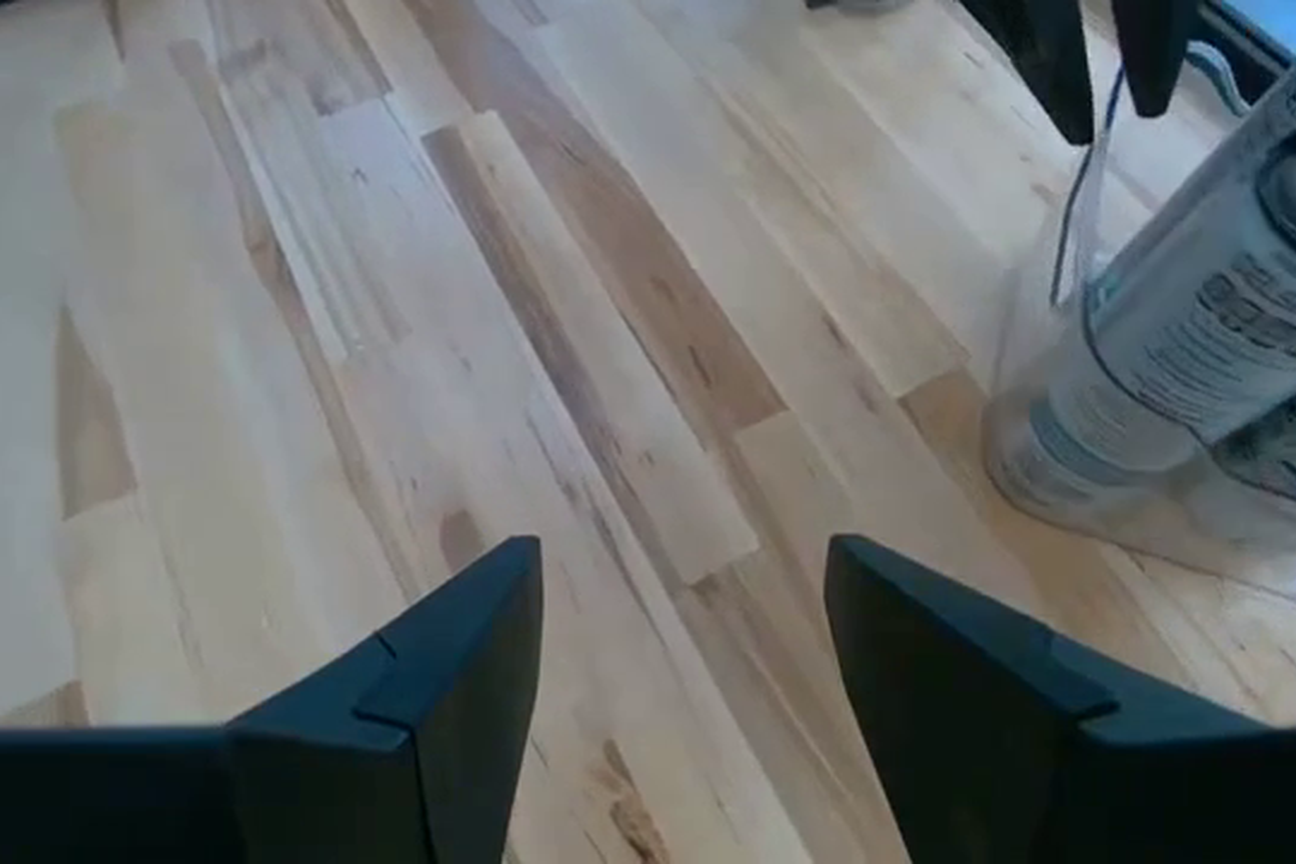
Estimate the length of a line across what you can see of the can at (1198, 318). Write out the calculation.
Actual size ≈ 6.2 cm
Edge pixels: (1152, 252), (1264, 414)
Size in the image = √((1264 - 1152)² + (414 - 252)²) = 197 px
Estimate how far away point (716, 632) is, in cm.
30.7
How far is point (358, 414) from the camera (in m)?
0.35
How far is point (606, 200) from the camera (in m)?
0.40
